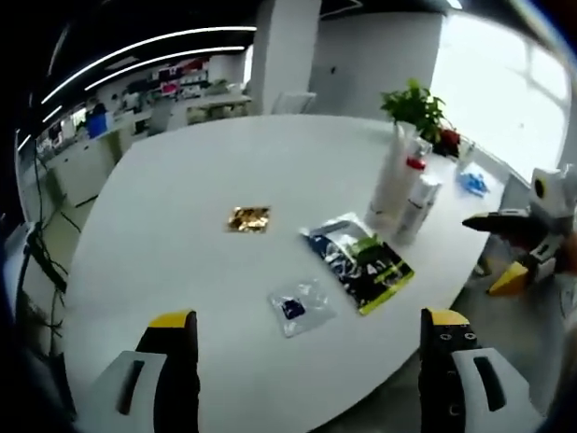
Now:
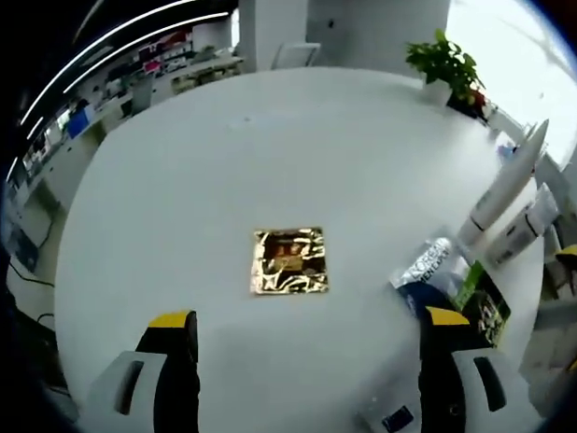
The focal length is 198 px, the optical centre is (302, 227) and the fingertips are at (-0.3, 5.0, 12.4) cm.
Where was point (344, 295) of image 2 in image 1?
[273, 236]
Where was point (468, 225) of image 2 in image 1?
[369, 211]
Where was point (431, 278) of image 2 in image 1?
[329, 234]
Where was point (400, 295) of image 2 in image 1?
[306, 239]
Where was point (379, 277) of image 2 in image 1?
[296, 230]
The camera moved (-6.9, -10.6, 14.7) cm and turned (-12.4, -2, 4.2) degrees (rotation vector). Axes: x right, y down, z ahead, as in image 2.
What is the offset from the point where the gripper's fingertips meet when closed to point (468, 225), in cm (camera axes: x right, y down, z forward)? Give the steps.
Match in image 1: (369, 211)
Lens distortion: too large to triangulate
Depth by eye ≈ 16.8 cm
Right of the camera ≈ 19.0 cm
Down from the camera ≈ -0.3 cm
Offset = (right, down, depth) - fingertips = (19.0, -0.3, 16.8) - (-0.3, 5.0, 12.4) = (19.3, -5.3, 4.4) cm
Between the fingers? no
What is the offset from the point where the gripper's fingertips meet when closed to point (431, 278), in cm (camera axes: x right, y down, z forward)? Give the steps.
Match in image 1: (329, 234)
Lens distortion: too large to triangulate
Depth by eye ≈ 15.3 cm
Right of the camera ≈ 12.1 cm
Down from the camera ≈ 4.8 cm
Offset = (right, down, depth) - fingertips = (12.1, 4.8, 15.3) - (-0.3, 5.0, 12.4) = (12.4, -0.2, 2.9) cm
Between the fingers? no
